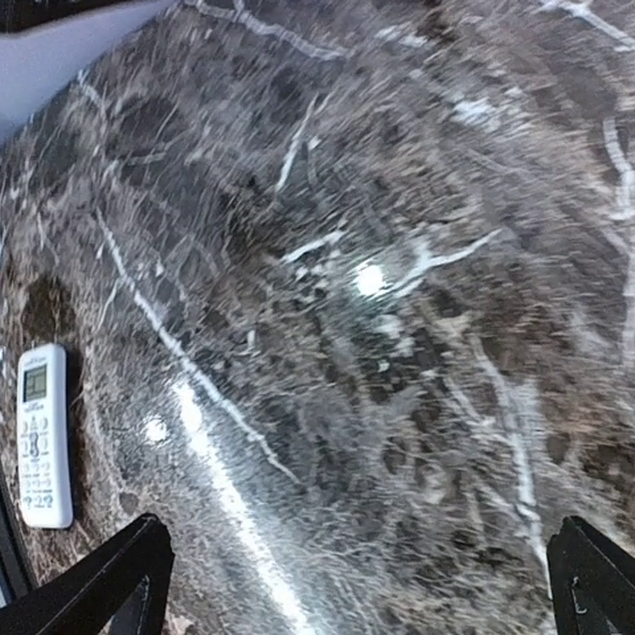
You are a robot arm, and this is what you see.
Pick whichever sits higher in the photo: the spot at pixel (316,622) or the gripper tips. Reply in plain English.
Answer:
The gripper tips are higher in the photo.
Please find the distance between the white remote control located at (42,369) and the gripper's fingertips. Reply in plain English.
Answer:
The gap between the jaw tips and the white remote control located at (42,369) is about 29.2 centimetres.
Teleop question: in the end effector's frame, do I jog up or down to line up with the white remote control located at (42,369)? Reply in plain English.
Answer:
For pointing at the white remote control located at (42,369), the required vertical shift in the gripper's own frame is down.
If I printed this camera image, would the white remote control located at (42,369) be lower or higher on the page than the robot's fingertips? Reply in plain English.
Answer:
The white remote control located at (42,369) is higher in the camera image.
